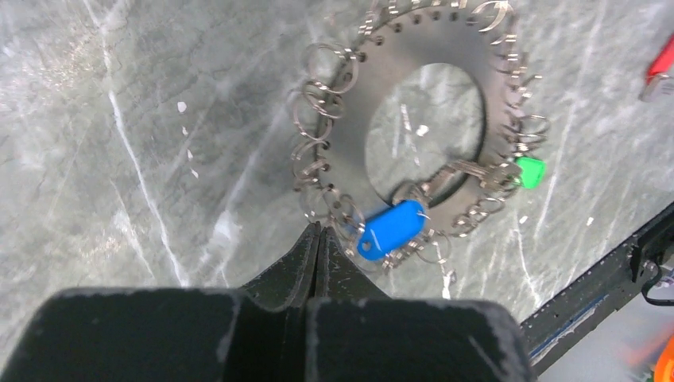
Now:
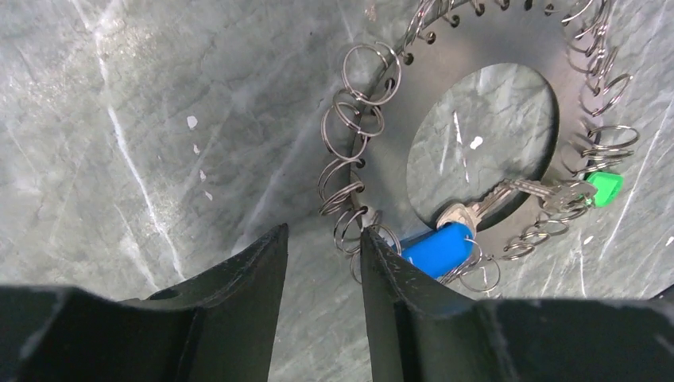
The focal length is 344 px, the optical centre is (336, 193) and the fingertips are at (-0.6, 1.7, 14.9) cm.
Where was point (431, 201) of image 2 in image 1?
[387, 181]
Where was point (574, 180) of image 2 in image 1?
[504, 162]
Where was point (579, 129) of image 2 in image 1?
[504, 120]
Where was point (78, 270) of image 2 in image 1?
[73, 244]
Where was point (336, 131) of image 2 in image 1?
[305, 117]
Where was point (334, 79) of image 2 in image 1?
[302, 73]
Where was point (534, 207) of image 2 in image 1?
[474, 187]
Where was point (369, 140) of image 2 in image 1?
[332, 125]
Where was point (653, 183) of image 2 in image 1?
[570, 169]
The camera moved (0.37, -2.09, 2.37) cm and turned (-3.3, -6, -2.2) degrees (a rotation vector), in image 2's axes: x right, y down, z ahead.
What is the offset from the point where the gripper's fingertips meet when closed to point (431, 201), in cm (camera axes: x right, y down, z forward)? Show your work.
In image 1: (387, 181)
Lens distortion: small
Without the rotation = (387, 181) rotated by (3.3, 6, 2.2) degrees = (426, 163)
Shift in y = 163 − 201 = -38 px
Pixels from centre = 163 − 193 = -30 px
Depth = (focal length × move down − pixels from centre × move ahead) ÷ shift = (344 × (-2.09) − (-30) × 2.37) ÷ (-38) = (-718.96 − (-71.1)) ÷ (-38) = -647.86 ÷ (-38) = 17.0 cm
Right of the camera = (x − centre x) × depth ÷ focal length = (431 − 336) × 17.0 ÷ 344 = 4.7 cm
Down from the camera = (y − centre y) × depth ÷ focal length = (201 − 193) × 17.0 ÷ 344 = 0.4 cm
Offset = (right, down, depth) − fingertips = (4.7, 0.4, 17.0) − (-0.6, 1.7, 14.9) = (5.3, -1.3, 2.1) cm
Would the fingertips close on that exact spot? no
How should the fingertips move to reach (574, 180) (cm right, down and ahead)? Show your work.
In image 1: (504, 162)
Lens distortion: small
Without the rotation = (504, 162) rotated by (3.3, 6, 2.2) degrees = (554, 147)
Shift in y = 147 − 180 = -33 px
Pixels from centre = 147 − 193 = -46 px
Depth = (focal length × move down − pixels from centre × move ahead) ÷ shift = (344 × (-2.09) − (-46) × 2.37) ÷ (-33) = (-718.96 − (-109.02)) ÷ (-33) = -609.94 ÷ (-33) = 18.5 cm
Right of the camera ≈ 13.0 cm
Down from the camera ≈ -0.7 cm
Offset = (right, down, depth) − fingertips = (13.0, -0.7, 18.5) − (-0.6, 1.7, 14.9) = (13.6, -2.4, 3.6) cm
Would the fingertips close on that exact spot? no
